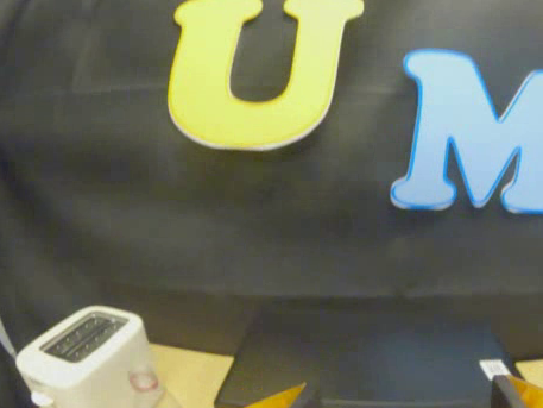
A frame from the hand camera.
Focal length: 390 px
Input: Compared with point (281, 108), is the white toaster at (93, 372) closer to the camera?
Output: Yes.
